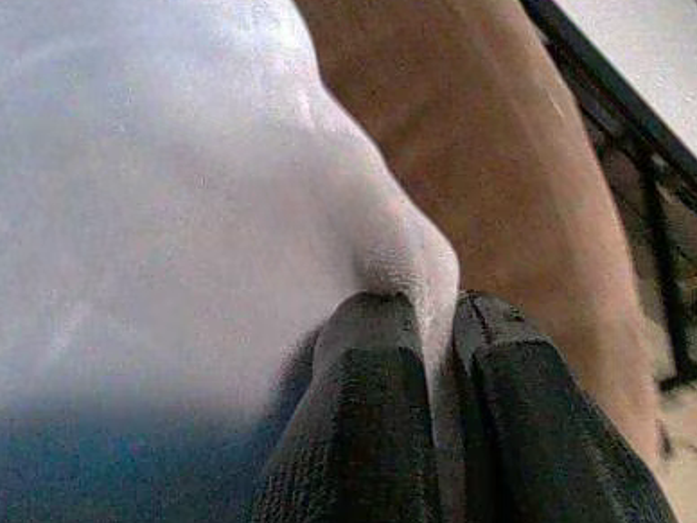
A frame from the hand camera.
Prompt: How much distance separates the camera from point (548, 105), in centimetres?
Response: It's 50 cm away.

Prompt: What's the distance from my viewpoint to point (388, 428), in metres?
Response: About 0.06 m from the camera.

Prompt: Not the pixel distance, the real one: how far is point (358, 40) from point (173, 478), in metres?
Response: 0.41 m or so.

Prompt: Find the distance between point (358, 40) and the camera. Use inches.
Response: 18 in from the camera.

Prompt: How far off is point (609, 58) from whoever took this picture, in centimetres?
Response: 66 cm.

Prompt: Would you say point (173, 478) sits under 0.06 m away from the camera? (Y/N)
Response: N

